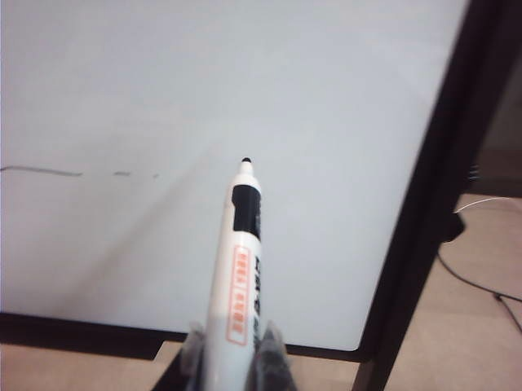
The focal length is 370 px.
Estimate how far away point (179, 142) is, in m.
0.299
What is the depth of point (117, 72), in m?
0.274
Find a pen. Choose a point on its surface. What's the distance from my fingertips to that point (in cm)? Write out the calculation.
Where the fingertips would meet: pixel (231, 338), depth ~ 9.6 cm
Pen: pixel (242, 261), depth ~ 11.5 cm
Ahead = object depth - fingertip depth = 11.5 - 9.6 = 1.9 cm
Right of the fingertips ~ 0.2 cm
Down from the fingertips ~ -1.6 cm
Distance = sqrt(ahead**2 + right**2 + down**2) = sqrt(1.9**2 + 0.2**2 + (-1.6)**2) = 2.5 cm
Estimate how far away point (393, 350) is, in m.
0.378
